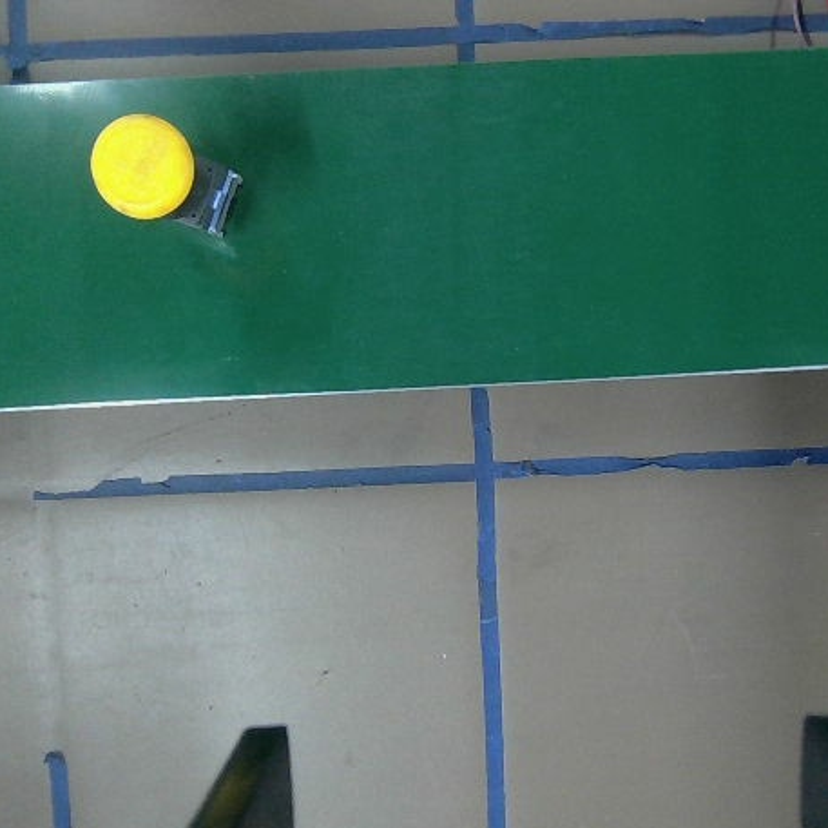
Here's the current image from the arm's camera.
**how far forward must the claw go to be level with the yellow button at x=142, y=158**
Moving straight along its axis, the tool tip reaches the level of the yellow button at x=142, y=158 after 21.3 cm.

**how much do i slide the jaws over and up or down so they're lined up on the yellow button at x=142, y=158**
Aiming the tool tip at the yellow button at x=142, y=158 without moving forward requires 15.5 cm left and 15.2 cm up.

